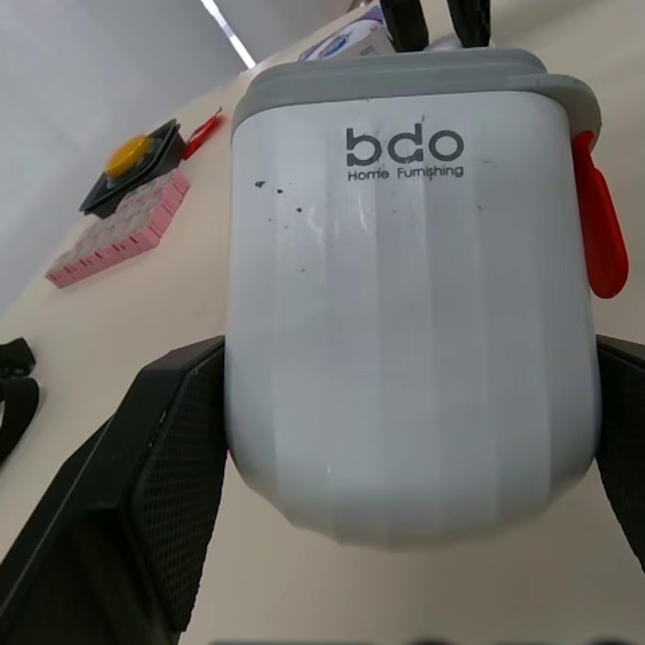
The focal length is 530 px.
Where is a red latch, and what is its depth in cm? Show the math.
Location: (598, 222)
Endpoints: (588, 133), (612, 296)
Span in the image = √((612 − 588)² + (296 − 133)²) = 165 px
True span ≈ 3.1 cm
Depth = focal length × true span ÷ span in the image = 530 × 3.1 ÷ 165 = 10.0 cm
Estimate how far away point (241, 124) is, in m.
0.098
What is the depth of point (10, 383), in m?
0.372
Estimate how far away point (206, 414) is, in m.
0.083
